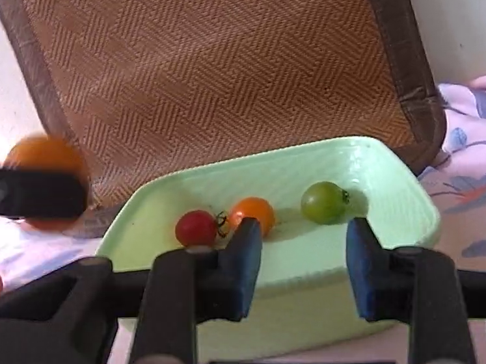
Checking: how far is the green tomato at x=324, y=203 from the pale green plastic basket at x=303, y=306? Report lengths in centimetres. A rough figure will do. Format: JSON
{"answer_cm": 13}

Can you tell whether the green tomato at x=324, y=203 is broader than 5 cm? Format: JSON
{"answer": false}

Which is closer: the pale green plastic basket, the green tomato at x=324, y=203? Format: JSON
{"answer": "pale green plastic basket"}

